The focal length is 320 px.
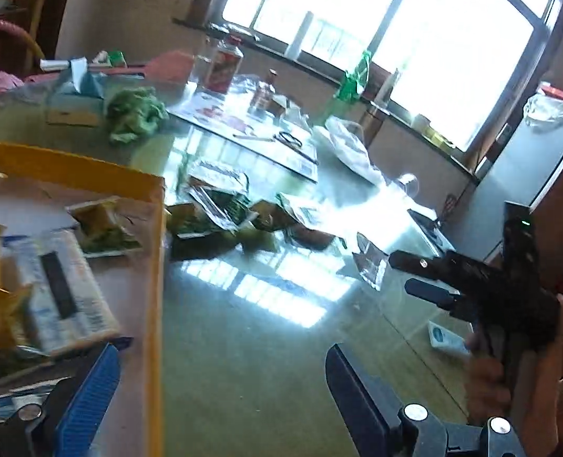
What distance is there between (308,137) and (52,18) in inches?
61.65

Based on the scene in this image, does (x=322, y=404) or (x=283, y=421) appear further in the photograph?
(x=322, y=404)

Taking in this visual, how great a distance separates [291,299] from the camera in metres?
0.366

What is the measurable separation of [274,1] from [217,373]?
1817 mm

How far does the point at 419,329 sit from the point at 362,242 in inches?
6.46

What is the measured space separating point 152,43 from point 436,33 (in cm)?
155.5

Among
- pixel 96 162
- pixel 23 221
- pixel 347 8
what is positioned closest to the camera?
pixel 23 221

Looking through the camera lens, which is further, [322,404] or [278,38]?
[278,38]

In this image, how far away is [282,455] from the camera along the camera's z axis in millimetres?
221

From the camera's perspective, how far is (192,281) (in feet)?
1.027

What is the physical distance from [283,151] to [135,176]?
0.406m

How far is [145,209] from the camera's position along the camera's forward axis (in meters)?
0.300

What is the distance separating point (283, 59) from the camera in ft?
4.971

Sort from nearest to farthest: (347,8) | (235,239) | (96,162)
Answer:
(96,162), (235,239), (347,8)

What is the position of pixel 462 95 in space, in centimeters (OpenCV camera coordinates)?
(108.7, -78.2, 157.1)

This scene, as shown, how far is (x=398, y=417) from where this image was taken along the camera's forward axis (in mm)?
75

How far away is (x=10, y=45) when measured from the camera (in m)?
0.918

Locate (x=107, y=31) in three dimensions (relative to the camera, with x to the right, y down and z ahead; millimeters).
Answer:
(-912, -1167, 1403)

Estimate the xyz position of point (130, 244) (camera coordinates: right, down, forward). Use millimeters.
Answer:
(-124, 12, 248)

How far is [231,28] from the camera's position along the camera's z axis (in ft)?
4.748

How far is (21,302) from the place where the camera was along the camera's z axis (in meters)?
0.144

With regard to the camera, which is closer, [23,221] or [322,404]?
[23,221]

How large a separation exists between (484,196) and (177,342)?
5.852ft
